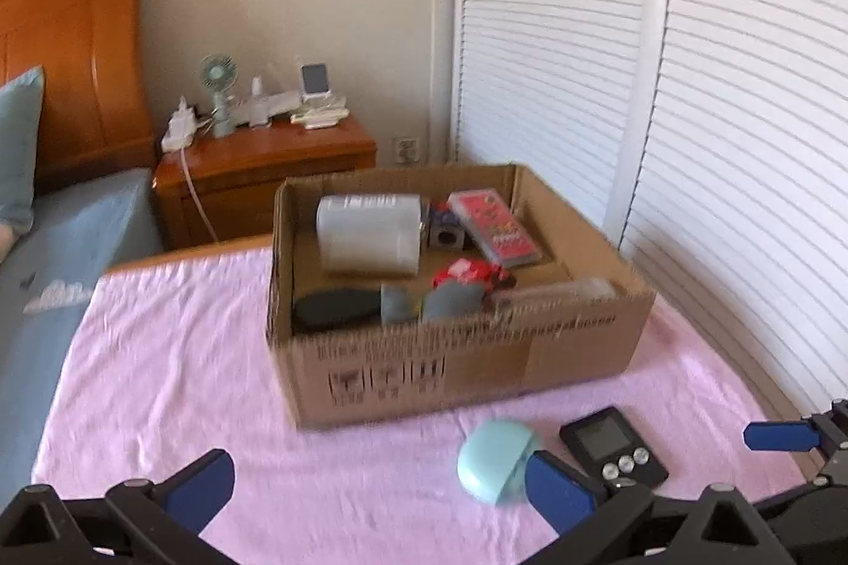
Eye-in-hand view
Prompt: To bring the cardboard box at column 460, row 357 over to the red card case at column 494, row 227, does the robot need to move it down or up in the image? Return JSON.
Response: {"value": "up"}

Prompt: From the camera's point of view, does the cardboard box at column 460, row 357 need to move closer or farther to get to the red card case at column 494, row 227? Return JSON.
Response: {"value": "farther"}

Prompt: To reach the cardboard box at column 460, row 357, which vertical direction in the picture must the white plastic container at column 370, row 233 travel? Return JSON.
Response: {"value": "down"}

